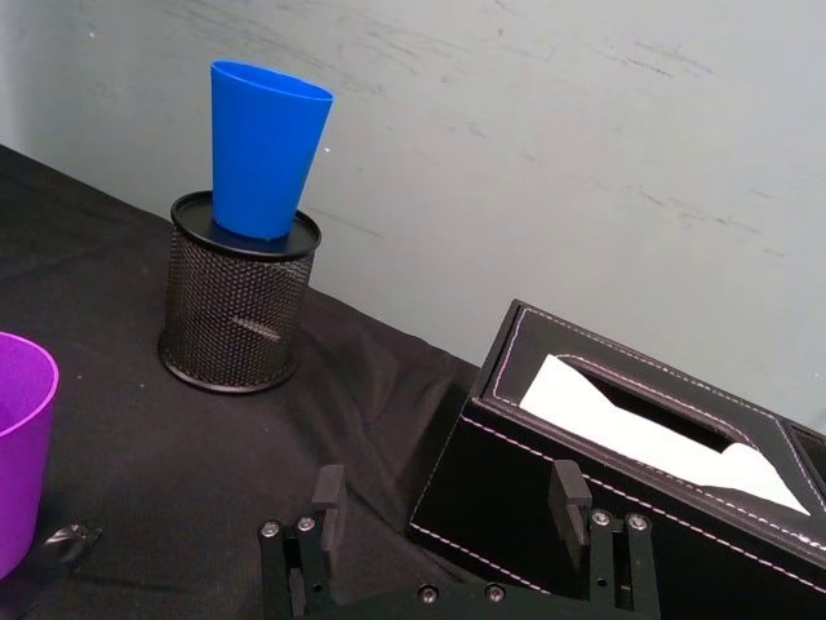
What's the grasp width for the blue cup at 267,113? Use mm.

51

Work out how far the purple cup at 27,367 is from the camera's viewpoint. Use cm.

19

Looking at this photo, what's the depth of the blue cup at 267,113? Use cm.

24

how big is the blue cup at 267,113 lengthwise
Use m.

0.09

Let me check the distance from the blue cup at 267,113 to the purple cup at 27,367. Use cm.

15

